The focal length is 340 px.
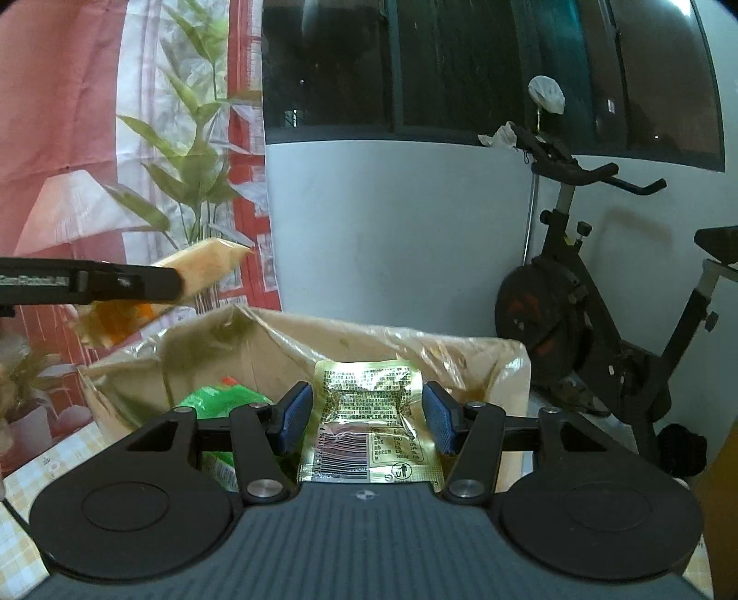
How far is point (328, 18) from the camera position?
41.00 inches

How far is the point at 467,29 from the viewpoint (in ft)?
3.958

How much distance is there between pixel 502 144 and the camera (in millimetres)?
1308

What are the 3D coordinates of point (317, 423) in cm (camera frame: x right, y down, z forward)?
(-1.7, 4.2, 11.7)

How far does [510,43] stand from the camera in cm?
125.0

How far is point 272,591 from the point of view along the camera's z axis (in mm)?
33

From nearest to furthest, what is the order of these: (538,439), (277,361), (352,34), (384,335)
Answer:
1. (538,439)
2. (384,335)
3. (277,361)
4. (352,34)

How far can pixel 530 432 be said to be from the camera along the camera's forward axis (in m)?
0.081

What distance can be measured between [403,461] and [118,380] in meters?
0.244

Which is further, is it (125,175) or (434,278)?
(434,278)

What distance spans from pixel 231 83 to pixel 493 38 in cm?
138.4

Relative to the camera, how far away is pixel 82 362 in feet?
1.523

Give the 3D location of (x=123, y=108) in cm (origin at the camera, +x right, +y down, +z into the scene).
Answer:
(-44.3, -36.0, 43.7)

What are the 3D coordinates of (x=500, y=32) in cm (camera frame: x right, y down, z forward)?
(68.3, -137.0, 122.6)

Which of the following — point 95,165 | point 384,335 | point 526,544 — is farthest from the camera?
point 95,165

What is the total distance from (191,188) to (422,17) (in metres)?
1.325

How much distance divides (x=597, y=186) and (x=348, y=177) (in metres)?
0.962

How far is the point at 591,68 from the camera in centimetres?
103.4

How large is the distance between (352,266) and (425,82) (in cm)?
86.5

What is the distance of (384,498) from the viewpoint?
0.178ft

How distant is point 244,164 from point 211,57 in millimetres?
281

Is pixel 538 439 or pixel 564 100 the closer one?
pixel 538 439

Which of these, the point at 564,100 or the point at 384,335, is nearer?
the point at 384,335
